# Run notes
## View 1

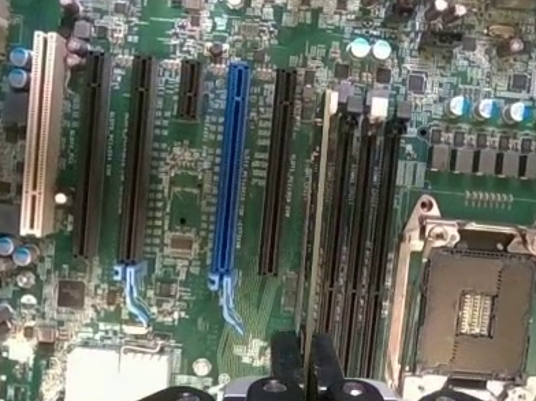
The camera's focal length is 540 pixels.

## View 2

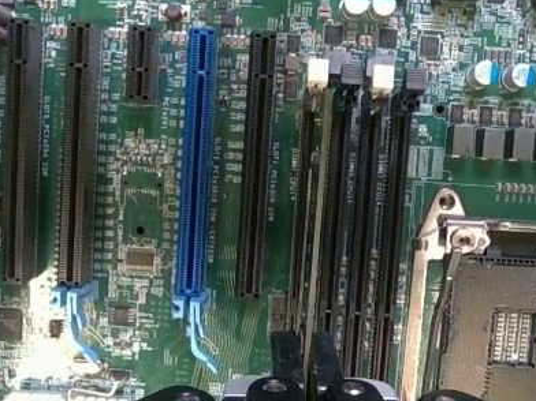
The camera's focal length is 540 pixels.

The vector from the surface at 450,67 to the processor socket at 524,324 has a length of 3.7 inches.
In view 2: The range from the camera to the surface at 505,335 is 7.6 inches.
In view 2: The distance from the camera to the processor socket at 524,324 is 7.6 inches.
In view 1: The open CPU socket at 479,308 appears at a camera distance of 9.6 inches.
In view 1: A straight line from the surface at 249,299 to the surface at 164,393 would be 5.3 inches long.
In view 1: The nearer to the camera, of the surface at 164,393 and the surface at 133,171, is the surface at 164,393.
